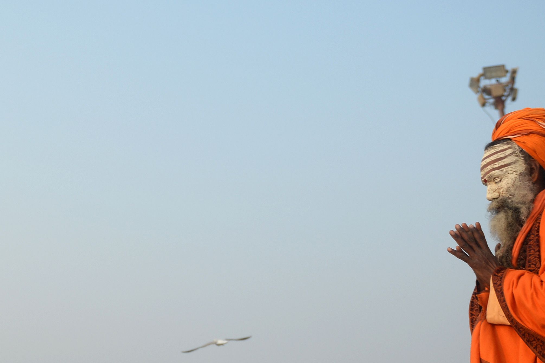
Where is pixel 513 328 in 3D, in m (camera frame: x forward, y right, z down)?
(2.65, 0.84, 0.53)

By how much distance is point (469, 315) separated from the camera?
3.05 m

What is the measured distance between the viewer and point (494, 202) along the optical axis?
3.07 metres

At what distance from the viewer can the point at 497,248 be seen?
10.1ft

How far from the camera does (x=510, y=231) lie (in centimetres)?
304

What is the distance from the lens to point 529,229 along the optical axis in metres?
2.85

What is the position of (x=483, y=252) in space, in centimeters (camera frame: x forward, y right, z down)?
(287, 80, 27)

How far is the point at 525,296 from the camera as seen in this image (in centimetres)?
257

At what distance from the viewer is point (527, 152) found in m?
3.02

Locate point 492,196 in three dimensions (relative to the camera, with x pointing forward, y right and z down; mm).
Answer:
(3069, 887, 64)

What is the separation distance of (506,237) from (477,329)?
0.46 metres

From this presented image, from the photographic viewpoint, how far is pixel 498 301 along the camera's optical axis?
105 inches

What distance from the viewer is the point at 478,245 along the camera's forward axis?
2.88 meters
